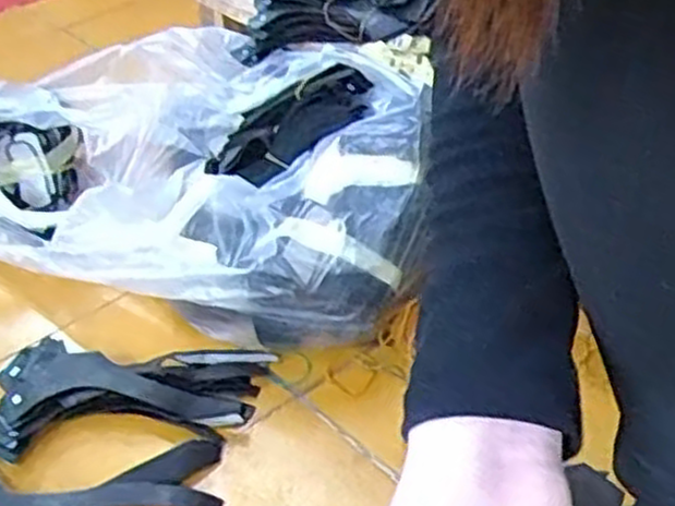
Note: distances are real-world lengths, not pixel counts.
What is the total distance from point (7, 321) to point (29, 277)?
0.141 ft

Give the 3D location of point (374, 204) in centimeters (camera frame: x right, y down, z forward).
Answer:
(2.8, -3.7, 65.5)

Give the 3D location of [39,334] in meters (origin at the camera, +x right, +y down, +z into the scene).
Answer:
(-0.247, 0.067, 0.721)

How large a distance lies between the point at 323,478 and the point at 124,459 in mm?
137

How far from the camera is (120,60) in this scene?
881 mm

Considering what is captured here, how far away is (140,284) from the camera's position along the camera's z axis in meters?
0.69

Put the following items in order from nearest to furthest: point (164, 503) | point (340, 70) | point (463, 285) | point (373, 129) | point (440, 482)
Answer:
point (440, 482), point (463, 285), point (164, 503), point (373, 129), point (340, 70)

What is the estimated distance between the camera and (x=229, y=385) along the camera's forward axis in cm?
65.0

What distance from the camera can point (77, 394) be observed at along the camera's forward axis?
0.63m

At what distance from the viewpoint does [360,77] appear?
0.76 metres

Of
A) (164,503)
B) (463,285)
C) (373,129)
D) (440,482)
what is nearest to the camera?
(440,482)

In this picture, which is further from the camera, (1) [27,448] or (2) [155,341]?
(2) [155,341]

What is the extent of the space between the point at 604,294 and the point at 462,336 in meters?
0.06

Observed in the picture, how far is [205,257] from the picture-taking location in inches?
26.62

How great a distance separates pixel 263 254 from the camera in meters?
0.62

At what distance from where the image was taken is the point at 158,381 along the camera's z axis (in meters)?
0.64

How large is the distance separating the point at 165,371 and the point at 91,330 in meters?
0.11

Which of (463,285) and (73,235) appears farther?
(73,235)

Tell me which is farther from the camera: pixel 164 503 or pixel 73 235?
pixel 73 235

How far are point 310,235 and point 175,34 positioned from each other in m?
0.35

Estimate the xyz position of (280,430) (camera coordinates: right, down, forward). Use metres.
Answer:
(-0.041, 0.127, 0.625)

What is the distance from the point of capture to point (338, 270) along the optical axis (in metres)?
0.62

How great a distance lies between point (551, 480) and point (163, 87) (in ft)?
2.14
